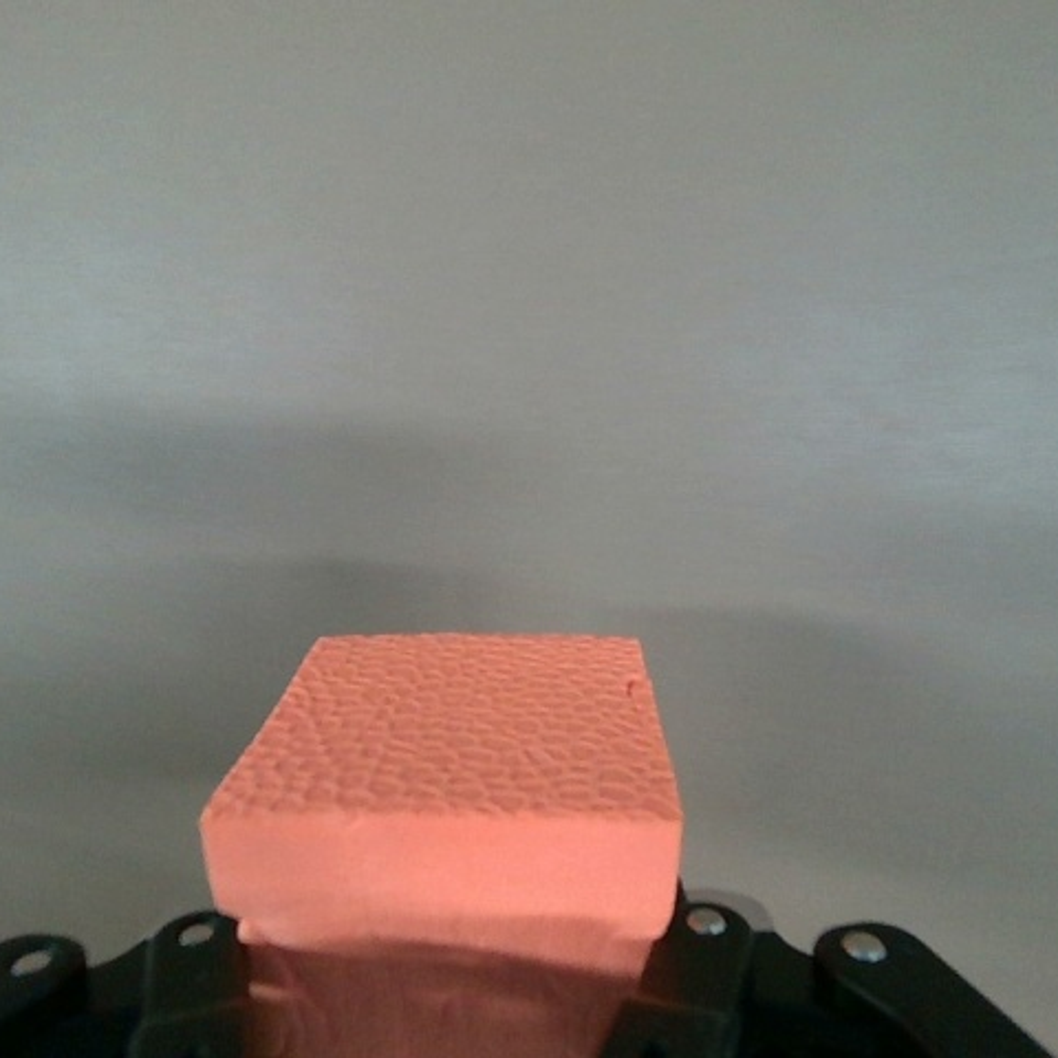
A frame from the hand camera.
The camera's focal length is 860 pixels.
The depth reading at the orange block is 0.118 metres.
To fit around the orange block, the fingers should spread 0.063 metres.
